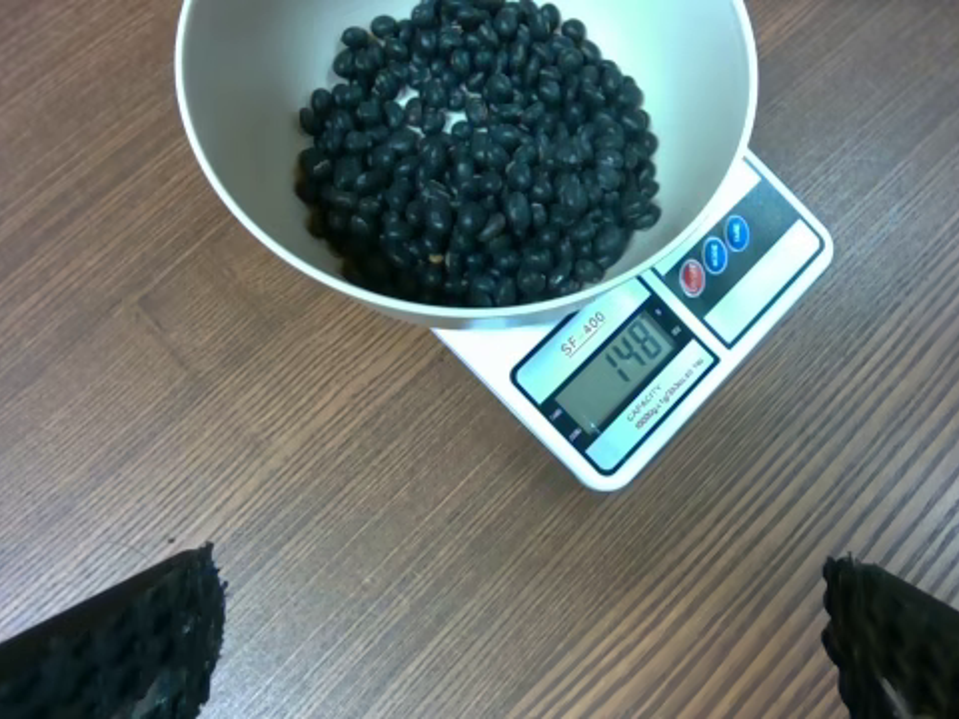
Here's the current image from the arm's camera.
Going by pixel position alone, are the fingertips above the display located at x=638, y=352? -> no
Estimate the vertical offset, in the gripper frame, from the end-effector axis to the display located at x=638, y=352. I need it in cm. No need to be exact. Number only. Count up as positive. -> -4
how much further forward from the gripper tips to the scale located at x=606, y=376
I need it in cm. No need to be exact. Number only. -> 16
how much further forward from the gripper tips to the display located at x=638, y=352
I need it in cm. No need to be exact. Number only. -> 16
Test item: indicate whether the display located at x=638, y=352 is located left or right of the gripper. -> right
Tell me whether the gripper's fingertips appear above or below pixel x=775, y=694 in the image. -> above
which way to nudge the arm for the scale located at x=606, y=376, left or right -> right
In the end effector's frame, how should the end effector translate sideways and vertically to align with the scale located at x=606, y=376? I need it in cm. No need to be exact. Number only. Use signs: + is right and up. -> [3, -5]
